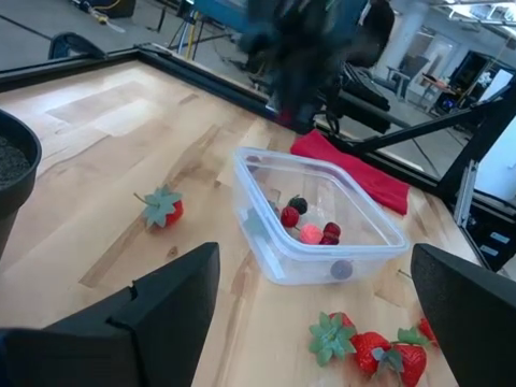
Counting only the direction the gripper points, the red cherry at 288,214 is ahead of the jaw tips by 29 centimetres.
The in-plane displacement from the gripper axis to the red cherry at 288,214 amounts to 1 centimetre left and 11 centimetres down.
